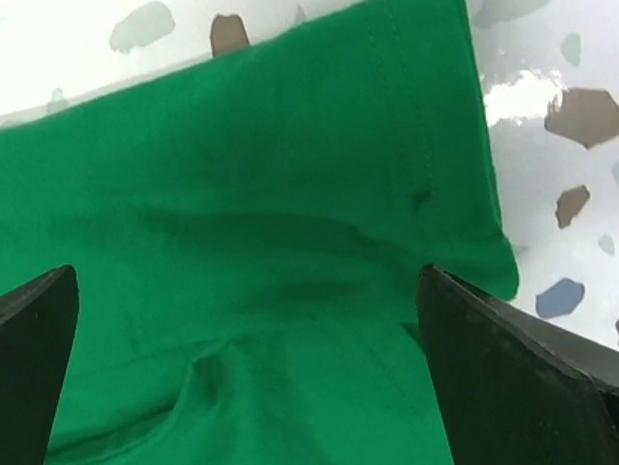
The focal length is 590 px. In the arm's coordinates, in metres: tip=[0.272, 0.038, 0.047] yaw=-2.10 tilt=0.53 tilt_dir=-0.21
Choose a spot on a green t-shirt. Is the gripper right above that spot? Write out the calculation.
Green t-shirt: at (247, 208)
Spot straight below the gripper: (268, 226)
Error right in the picture ≈ -0.007 m
Error up in the picture ≈ 0.005 m
Picture right, in the arm's axes = (cos(yaw), sin(yaw)) = (cos(-2.10), sin(-2.10)) = (-0.505, -0.863)
Picture up, in the arm's axes = (-sin(yaw), cos(yaw)) = (0.863, -0.505)
Move = error right × picture right + error up × picture up = -0.007 × (-0.505, -0.863) + 0.005 × (0.863, -0.505) = (0.008, 0.004) m
Goal = tip + move = (0.272, 0.038) + (0.008, 0.004) = (0.280, 0.042) m
Distance to move = √(0.008² + 0.004²) = 0.009 m
Lined up (within 0.02 m)? 0.009 < 0.02, so yes
